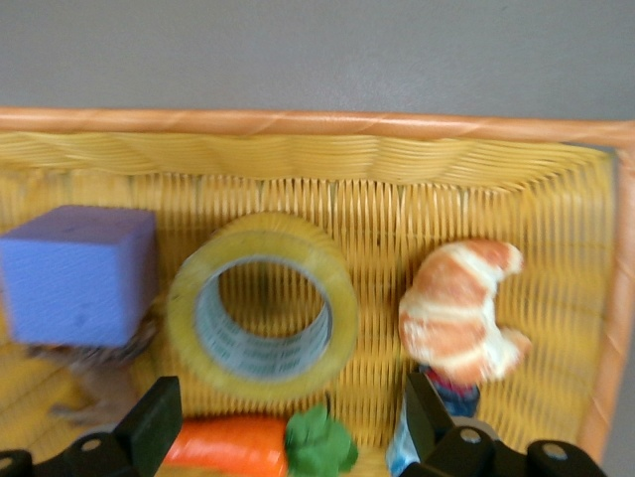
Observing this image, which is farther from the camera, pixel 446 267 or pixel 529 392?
pixel 529 392

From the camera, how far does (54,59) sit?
0.229 metres

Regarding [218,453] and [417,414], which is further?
[218,453]

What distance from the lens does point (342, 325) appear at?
225mm

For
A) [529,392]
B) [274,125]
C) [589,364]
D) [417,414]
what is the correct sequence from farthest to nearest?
1. [529,392]
2. [589,364]
3. [274,125]
4. [417,414]

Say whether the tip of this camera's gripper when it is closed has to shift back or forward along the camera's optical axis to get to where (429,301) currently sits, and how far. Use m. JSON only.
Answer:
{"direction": "forward", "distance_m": 0.069}

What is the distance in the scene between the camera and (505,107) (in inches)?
9.54

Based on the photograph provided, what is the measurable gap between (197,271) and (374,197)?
0.120 meters

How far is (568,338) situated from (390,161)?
16.0 centimetres

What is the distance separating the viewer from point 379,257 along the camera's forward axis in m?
0.265

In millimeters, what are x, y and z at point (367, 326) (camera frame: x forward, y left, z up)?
(278, -35, -62)

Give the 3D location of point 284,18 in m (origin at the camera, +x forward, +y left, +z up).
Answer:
(0.226, 0.021, 0.131)

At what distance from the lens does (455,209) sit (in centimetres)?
25.4

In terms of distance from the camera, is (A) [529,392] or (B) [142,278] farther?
(A) [529,392]

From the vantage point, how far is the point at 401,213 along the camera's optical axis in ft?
0.839

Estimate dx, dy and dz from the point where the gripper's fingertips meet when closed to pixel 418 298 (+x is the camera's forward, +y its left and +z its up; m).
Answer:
(0.074, -0.072, 0.023)

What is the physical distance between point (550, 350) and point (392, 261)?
118 mm

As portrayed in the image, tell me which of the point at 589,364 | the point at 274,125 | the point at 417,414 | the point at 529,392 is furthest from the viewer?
the point at 529,392

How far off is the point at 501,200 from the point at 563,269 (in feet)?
0.184

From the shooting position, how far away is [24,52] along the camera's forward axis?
228 millimetres

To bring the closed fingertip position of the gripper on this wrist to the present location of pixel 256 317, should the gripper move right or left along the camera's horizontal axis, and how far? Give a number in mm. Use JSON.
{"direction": "left", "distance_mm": 35}

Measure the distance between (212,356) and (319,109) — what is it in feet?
0.545

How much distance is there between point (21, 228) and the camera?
20.4 centimetres

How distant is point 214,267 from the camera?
8.25 inches

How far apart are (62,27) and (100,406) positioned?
9.66 inches

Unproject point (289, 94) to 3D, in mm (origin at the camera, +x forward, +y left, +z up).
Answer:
(238, 19, 90)

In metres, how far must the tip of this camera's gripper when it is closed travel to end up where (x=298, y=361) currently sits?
0.082
